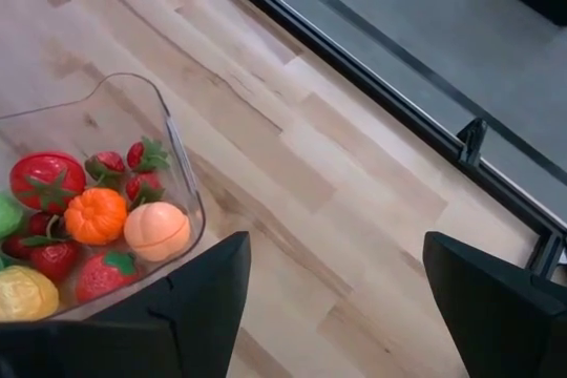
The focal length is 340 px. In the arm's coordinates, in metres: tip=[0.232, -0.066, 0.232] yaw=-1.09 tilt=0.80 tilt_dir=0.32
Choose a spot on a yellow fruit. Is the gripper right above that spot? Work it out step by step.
Yellow fruit: at (18, 292)
Going straight down, the gripper lands at: (285, 311)
Offset right in the image ~ -0.205 m
Offset up in the image ~ 0.005 m
Image right, in the arm's axes = (cos(yaw), sin(yaw)) = (cos(-1.09), sin(-1.09)) = (0.462, -0.887)
Image up, in the arm's axes = (-sin(yaw), cos(yaw)) = (0.887, 0.462)
Move = offset right * image right + offset up * image up = -0.205 * (0.462, -0.887) + 0.005 * (0.887, 0.462) = (-0.090, 0.184) m
Target = tip + move = (0.232, -0.066) + (-0.090, 0.184) = (0.142, 0.118) m
Distance to move = sqrt((-0.090)**2 + 0.184**2) = 0.205 m
Lined up (within 0.02 m)? 0.205 >= 0.02, so no
